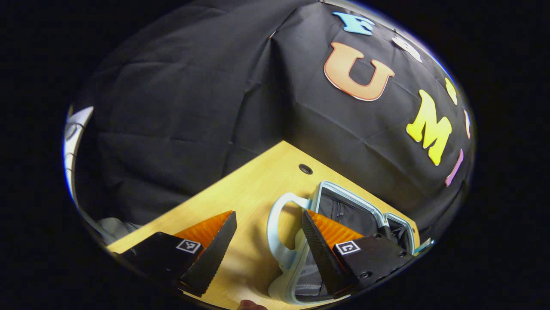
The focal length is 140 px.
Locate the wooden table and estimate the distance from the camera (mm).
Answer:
(253,185), 252 mm

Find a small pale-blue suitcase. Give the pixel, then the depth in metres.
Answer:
(349,194), 0.262 metres

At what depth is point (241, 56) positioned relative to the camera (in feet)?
1.235

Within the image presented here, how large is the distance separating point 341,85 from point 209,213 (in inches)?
23.24

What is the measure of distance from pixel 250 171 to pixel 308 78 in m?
0.459

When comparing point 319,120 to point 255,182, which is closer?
point 255,182

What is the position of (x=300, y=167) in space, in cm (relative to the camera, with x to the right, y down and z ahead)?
(8.0, 3.8, 40.6)

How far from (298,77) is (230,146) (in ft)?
1.468

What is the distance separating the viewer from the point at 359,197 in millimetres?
262

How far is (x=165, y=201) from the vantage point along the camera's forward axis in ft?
1.464

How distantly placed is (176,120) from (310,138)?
1.732 feet

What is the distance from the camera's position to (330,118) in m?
0.476

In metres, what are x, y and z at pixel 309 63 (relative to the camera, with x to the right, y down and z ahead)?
(0.142, -0.424, 0.417)

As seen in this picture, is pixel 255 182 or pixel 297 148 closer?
pixel 255 182

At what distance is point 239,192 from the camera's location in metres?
0.219

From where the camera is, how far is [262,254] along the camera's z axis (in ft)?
0.438

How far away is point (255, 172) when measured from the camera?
28.8cm

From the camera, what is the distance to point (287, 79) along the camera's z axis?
463 mm
